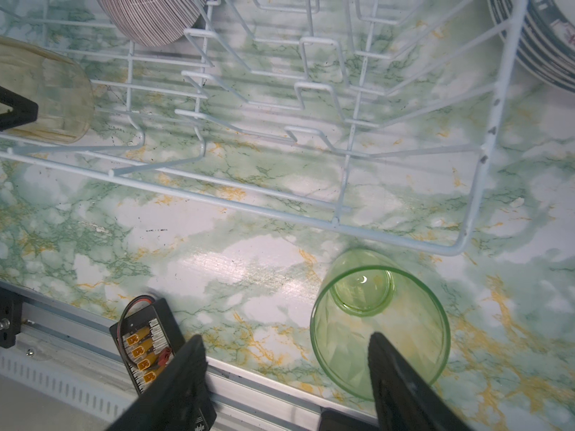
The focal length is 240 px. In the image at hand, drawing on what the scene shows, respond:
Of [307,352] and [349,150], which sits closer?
[349,150]

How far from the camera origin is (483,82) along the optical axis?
0.668 ft

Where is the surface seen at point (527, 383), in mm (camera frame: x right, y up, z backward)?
(218, -143, -222)

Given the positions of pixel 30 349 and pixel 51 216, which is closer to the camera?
pixel 51 216

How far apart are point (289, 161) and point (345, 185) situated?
2.30 inches

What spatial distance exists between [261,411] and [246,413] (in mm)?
18

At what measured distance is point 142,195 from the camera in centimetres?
27.5

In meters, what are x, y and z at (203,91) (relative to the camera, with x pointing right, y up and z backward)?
(-0.087, 0.121, -0.246)

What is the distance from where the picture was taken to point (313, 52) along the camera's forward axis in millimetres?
226

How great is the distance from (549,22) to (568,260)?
0.583 feet

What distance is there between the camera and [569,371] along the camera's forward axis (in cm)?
21.6

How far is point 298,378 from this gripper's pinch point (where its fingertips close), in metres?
0.20

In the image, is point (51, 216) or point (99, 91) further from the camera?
point (51, 216)

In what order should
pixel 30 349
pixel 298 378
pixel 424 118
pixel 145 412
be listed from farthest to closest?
pixel 30 349 > pixel 298 378 > pixel 424 118 > pixel 145 412

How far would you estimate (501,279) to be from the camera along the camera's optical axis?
21.8 centimetres

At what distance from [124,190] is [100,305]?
0.14m

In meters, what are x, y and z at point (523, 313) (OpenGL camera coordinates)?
(0.210, -0.082, -0.217)

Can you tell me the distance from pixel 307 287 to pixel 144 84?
273 millimetres

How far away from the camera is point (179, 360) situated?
0.08 meters

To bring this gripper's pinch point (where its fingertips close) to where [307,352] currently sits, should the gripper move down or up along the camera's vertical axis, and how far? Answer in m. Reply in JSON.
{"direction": "down", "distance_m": 0.088}

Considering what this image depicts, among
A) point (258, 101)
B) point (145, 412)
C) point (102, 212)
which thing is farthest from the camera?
point (102, 212)

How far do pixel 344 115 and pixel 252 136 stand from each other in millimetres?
92

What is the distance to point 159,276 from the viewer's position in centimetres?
28.2

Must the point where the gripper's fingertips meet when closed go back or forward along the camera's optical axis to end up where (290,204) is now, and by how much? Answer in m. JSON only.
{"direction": "forward", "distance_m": 0.149}

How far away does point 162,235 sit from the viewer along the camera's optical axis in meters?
0.28

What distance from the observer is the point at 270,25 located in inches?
9.06

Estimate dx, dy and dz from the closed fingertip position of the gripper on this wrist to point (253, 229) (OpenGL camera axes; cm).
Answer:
(-3.4, 3.5, -15.9)
